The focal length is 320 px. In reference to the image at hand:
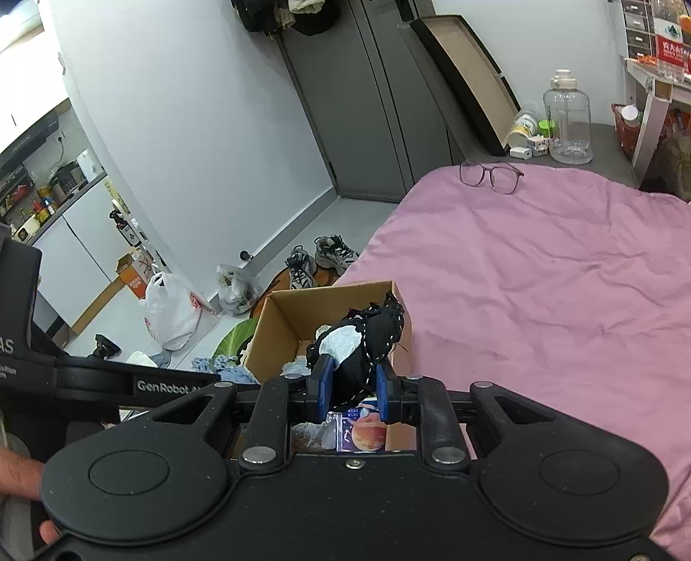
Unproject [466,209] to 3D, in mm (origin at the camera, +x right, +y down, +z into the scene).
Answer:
(192, -130, 525)

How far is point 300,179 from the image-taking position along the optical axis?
1.552m

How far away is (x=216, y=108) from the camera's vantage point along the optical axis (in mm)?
1103

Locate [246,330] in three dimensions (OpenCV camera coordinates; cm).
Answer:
(-41.9, 17.9, 119.6)

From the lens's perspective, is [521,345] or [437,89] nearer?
[521,345]

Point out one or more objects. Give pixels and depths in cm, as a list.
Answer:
- printed packet (360, 433): 26.3 cm

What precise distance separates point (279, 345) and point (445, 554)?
36.8 centimetres

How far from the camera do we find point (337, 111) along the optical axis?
1.361 metres

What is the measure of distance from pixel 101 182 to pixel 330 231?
1700mm

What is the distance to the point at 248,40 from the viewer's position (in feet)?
3.530

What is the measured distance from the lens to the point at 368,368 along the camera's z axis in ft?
0.431

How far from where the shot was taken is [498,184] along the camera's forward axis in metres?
0.549

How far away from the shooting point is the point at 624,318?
28.9 cm

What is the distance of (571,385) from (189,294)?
142.9 centimetres

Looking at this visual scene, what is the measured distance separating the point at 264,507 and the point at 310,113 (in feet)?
5.519

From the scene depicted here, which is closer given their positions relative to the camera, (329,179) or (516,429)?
(516,429)

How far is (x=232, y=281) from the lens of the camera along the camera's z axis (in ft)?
3.988

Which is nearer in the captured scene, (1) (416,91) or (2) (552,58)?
(2) (552,58)
